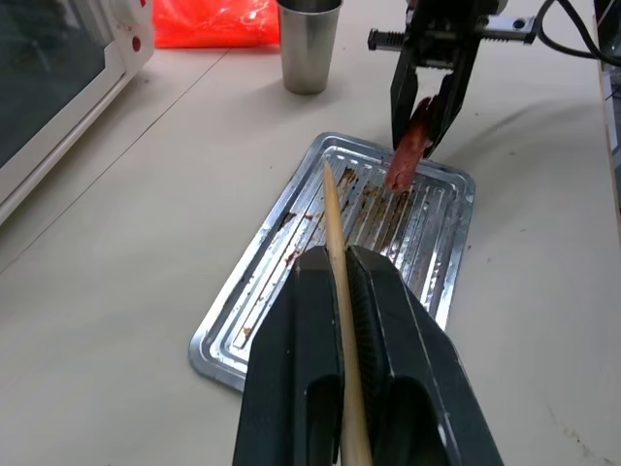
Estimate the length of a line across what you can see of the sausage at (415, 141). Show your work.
Physical size: about 7.2 cm
Opposite edges: (394, 190), (434, 99)
Size in pixels = sqrt((434 - 394)^2 + (190 - 99)^2) = 99 px
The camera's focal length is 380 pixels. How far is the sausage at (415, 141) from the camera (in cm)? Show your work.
Depth = focal length * physical size / size in pixels = 380 * 7.2 / 99 = 27.6 cm
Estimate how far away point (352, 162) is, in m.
0.327
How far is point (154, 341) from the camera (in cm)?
23.4
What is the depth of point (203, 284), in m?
0.256
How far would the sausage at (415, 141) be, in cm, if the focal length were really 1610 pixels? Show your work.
Depth = focal length * physical size / size in pixels = 1610 * 7.2 / 99 = 117.1 cm
